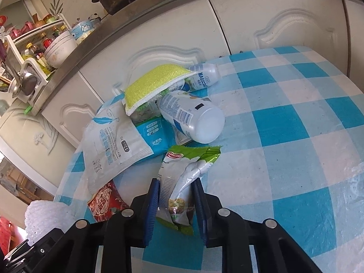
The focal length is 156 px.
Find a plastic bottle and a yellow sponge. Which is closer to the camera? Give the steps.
Plastic bottle: pixel (192, 118), depth ≈ 13.1 cm
Yellow sponge: pixel (151, 83), depth ≈ 17.2 cm
Comparison: 13.1 < 17.2
Closer: plastic bottle
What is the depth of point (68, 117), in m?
0.53
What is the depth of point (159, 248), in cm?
11.5
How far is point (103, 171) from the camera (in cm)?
17.2
